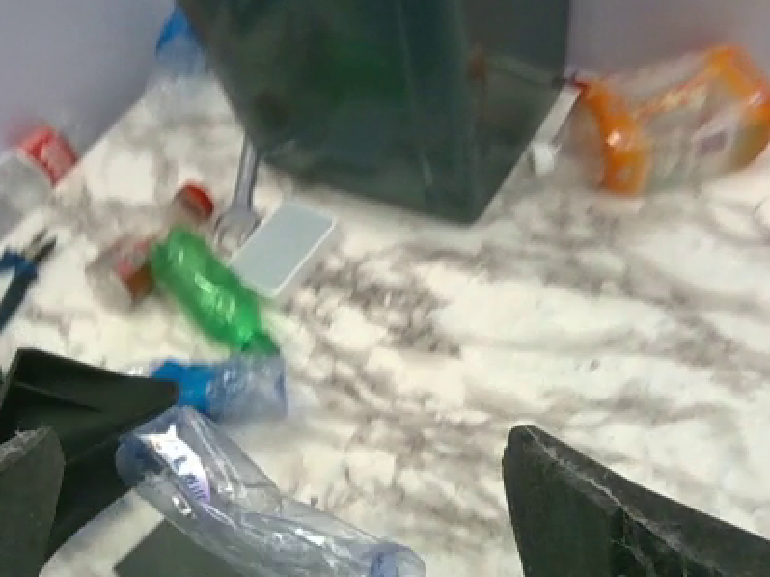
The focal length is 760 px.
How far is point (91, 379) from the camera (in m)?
0.374
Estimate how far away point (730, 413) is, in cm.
54.3
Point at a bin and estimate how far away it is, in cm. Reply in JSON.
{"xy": [377, 16], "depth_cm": 52.1}
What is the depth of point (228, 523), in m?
0.328
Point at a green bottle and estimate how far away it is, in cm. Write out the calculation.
Location: (197, 278)
Endpoints: (195, 319), (236, 279)
Size in pixels = √((236 − 195)² + (319 − 279)²) = 57 px
Physical size ≈ 5.1 cm
Depth = focal length × physical size ÷ size in pixels = 760 × 5.1 ÷ 57 = 68.0 cm
